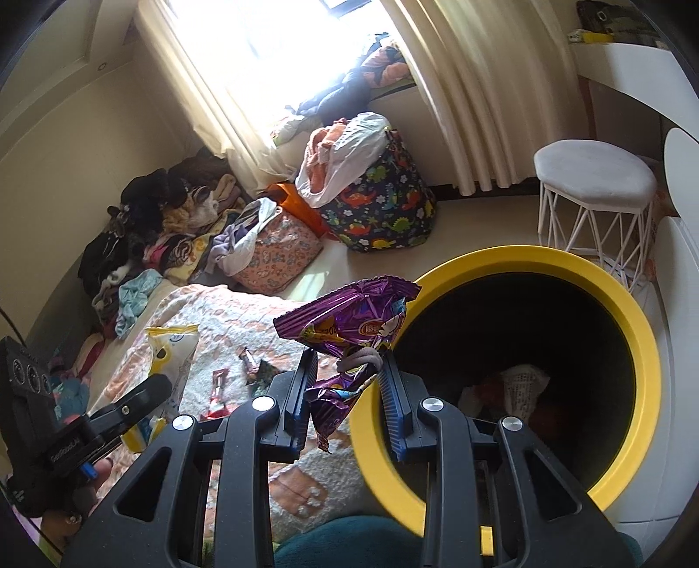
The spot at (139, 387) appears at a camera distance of 12.3 centimetres.
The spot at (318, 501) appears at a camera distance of 19.4 centimetres.
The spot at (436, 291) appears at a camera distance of 25.4 centimetres.
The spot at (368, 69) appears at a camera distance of 97.2 centimetres.
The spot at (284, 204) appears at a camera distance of 148.8 centimetres.
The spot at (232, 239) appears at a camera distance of 130.1 centimetres.
